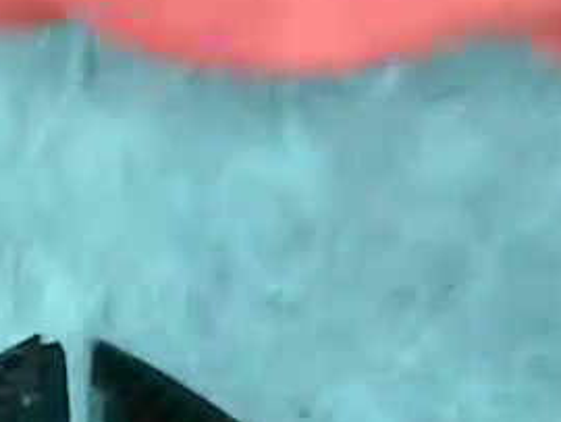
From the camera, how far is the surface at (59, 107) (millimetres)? The surface at (59, 107) has a depth from the camera of 176 mm.
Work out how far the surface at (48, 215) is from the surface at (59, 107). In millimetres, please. The 3D distance between the surface at (48, 215) and the surface at (59, 107) comes to 24 mm.
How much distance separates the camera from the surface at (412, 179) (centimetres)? The surface at (412, 179) has a depth from the camera of 18.4 cm.
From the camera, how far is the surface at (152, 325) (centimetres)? In camera coordinates, the surface at (152, 325) has a depth of 20.2 cm.
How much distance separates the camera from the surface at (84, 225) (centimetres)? From where the picture was taken, the surface at (84, 225) is about 18.9 cm away.
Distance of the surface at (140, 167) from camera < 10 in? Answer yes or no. Yes
